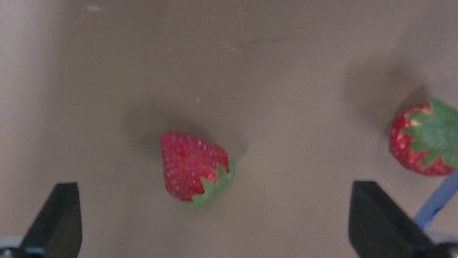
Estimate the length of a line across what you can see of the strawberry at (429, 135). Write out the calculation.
True size ≈ 3.0 cm
Opposite edges: (413, 107), (451, 173)
Size in pixels = √((451 - 413)² + (173 - 107)²) = 76 px
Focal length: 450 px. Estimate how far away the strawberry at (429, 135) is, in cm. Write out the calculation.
Distance from the camera = focal length · true size / size in pixels = 450 · 3.0 / 76 = 17.8 cm
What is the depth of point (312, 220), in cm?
23.5
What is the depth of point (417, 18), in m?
0.180
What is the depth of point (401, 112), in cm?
20.1
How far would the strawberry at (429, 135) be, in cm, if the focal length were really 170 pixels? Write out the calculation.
Distance from the camera = focal length · true size / size in pixels = 170 · 3.0 / 76 = 6.7 cm
